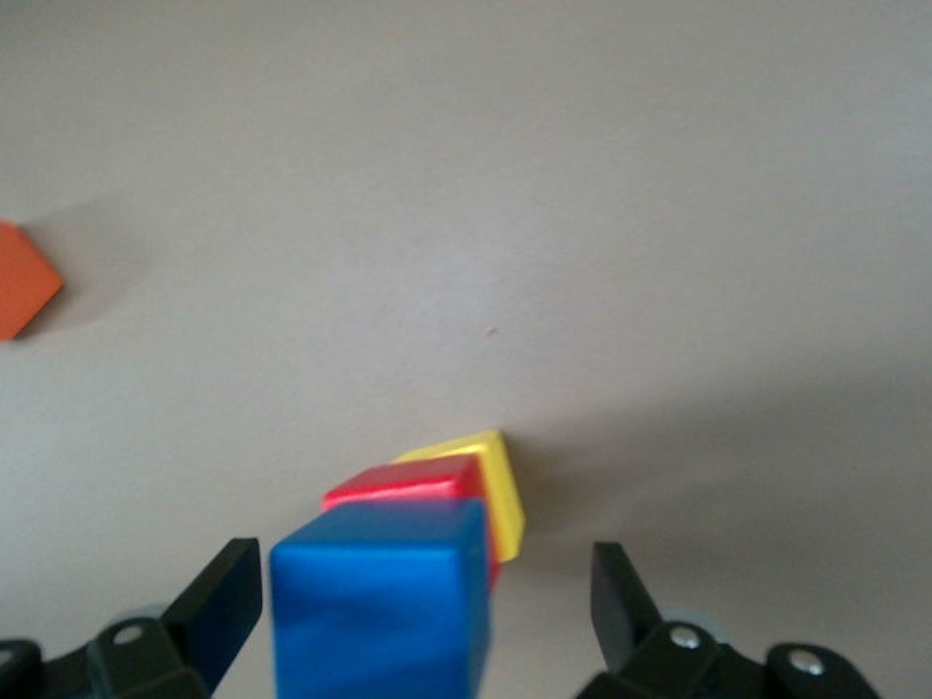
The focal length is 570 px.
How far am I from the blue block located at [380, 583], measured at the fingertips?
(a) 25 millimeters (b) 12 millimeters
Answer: a
